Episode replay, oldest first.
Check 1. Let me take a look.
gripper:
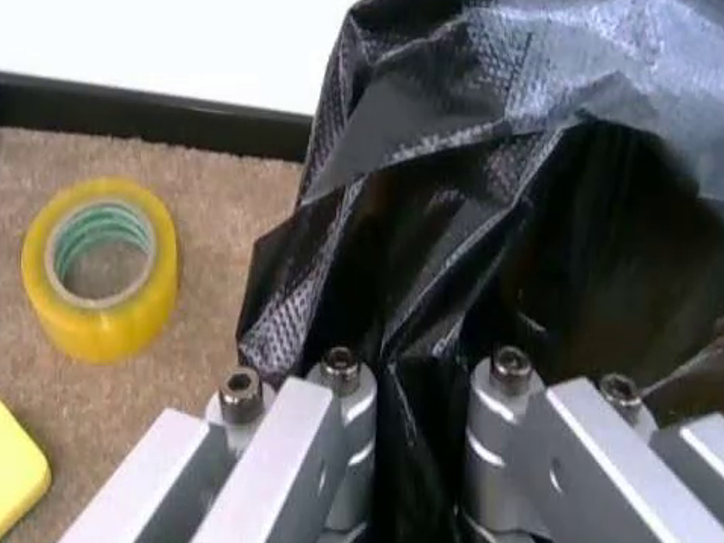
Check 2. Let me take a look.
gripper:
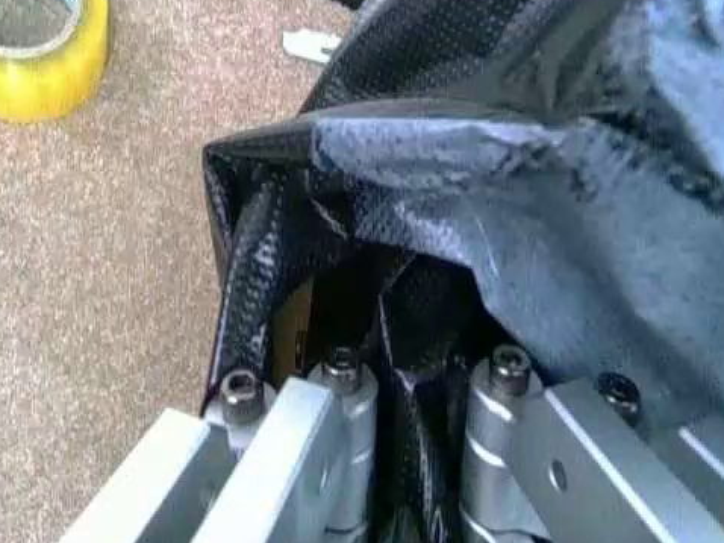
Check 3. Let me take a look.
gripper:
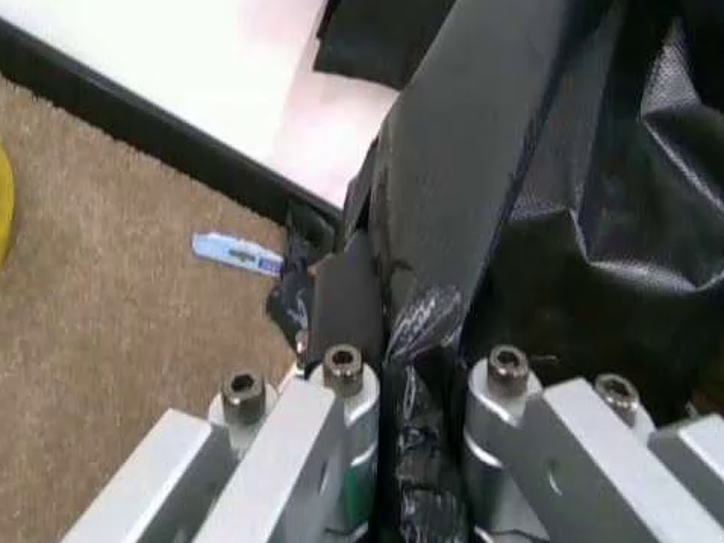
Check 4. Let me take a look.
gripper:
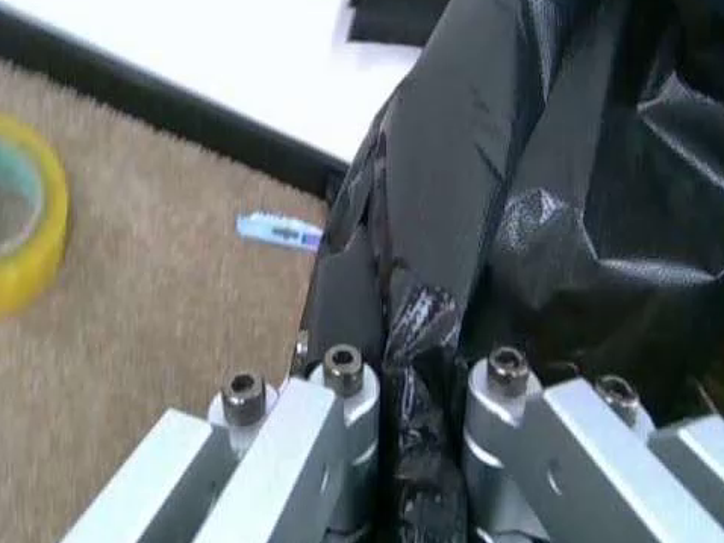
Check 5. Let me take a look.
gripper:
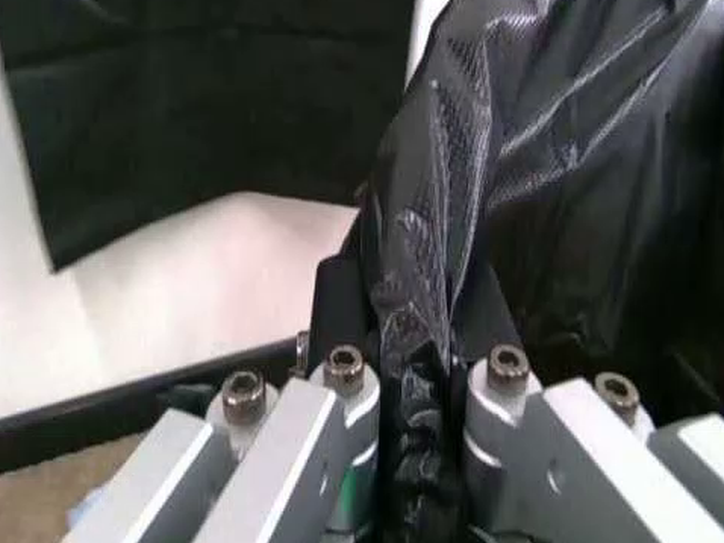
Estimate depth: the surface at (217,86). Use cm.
It's about 36.7cm away.
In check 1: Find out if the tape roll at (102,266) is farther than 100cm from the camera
no
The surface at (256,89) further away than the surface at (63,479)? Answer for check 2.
yes
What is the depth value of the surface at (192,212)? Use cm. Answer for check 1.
It's about 49.6cm away.
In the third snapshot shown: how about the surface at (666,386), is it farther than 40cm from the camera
no
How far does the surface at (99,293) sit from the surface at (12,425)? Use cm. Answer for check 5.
Estimated: 13.0cm.
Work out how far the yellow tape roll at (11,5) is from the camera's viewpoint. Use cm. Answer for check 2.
The camera is 37.0cm from the yellow tape roll at (11,5).
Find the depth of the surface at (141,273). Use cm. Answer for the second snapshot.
About 37.8cm.
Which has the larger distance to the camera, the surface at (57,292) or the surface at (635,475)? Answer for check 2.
The surface at (57,292) is farther.
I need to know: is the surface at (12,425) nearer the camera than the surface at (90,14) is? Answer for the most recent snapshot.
no
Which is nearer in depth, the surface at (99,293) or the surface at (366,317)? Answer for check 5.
Should be the surface at (366,317).
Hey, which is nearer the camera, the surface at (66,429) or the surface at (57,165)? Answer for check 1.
Looks like the surface at (66,429).
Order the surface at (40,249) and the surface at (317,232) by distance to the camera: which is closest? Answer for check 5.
The surface at (40,249), it seems.
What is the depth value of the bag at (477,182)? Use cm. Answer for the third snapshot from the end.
About 10.9cm from the camera.
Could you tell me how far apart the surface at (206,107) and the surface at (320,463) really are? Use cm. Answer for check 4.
It comes to 46.3cm.
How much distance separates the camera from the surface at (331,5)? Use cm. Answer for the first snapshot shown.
It's 43.6cm away.
